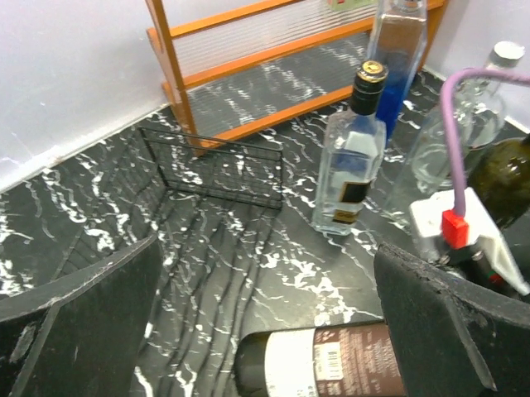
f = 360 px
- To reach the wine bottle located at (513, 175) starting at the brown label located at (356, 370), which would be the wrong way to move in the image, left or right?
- Left
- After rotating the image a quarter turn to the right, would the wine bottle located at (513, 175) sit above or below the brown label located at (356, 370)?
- Below
